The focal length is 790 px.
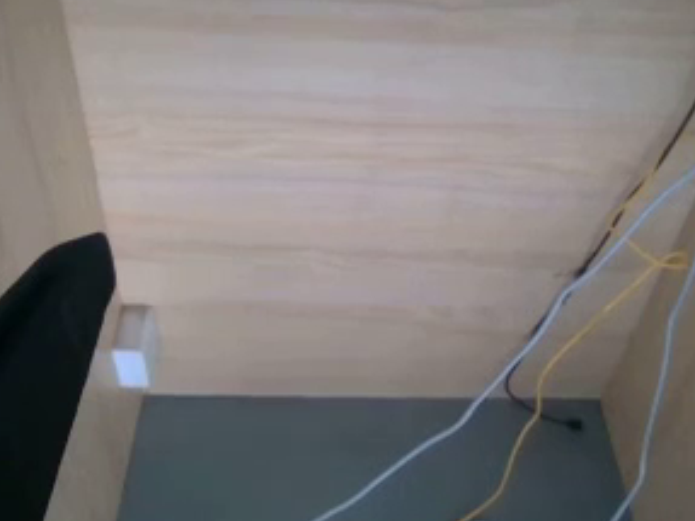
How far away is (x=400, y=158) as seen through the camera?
907 mm

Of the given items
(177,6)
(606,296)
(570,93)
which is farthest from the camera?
(606,296)

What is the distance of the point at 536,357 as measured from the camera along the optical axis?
114.2 cm

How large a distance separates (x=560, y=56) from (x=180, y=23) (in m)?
0.376

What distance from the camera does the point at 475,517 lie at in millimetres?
1074

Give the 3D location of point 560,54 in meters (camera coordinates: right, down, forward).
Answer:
(0.216, -0.204, 0.828)

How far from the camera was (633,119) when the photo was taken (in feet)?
2.903

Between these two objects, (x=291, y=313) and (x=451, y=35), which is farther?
(x=291, y=313)

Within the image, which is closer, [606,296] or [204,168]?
[204,168]

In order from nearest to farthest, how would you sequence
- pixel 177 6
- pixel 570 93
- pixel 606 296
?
pixel 177 6, pixel 570 93, pixel 606 296

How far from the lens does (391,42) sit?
2.658ft

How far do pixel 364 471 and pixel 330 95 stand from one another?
1.742 ft

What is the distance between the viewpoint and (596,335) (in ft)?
3.657

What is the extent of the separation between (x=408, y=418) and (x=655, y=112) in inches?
21.32

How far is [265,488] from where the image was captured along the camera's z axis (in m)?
1.091

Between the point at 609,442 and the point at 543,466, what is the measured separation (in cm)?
11.1

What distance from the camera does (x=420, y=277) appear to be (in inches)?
40.69

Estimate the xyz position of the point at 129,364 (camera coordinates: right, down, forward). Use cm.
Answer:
(-26.2, 13.0, 99.2)

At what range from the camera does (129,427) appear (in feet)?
3.581

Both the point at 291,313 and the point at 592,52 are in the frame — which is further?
the point at 291,313

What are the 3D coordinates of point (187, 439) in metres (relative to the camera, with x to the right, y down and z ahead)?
(-0.219, 0.253, 1.128)

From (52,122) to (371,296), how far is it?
0.461 meters

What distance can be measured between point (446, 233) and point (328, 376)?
0.986 ft
